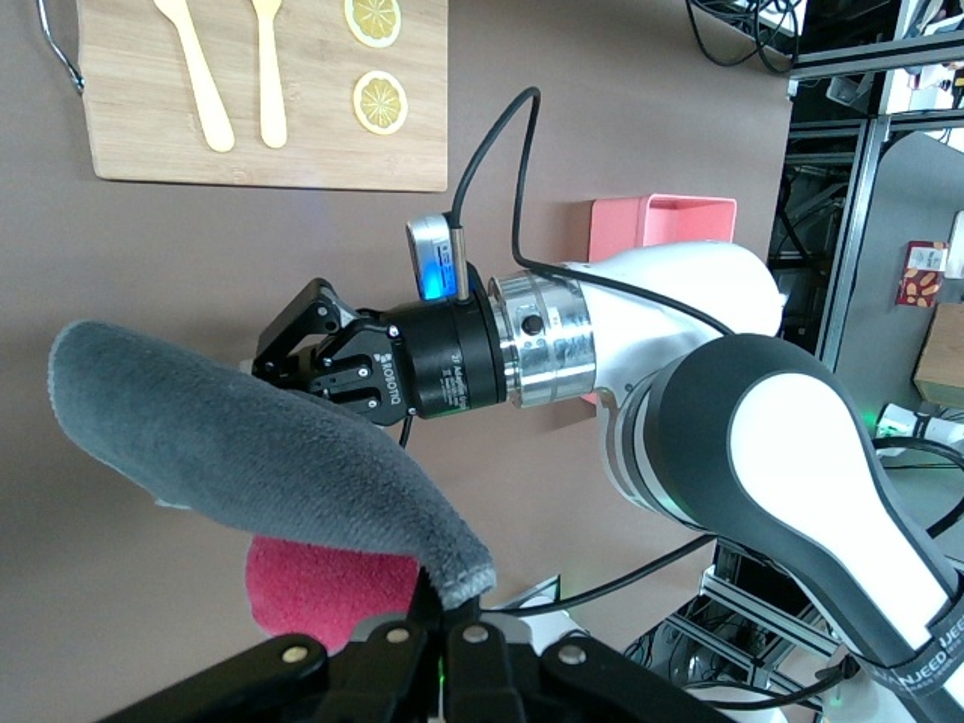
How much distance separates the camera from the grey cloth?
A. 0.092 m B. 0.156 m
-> B
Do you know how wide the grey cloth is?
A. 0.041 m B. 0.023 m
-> A
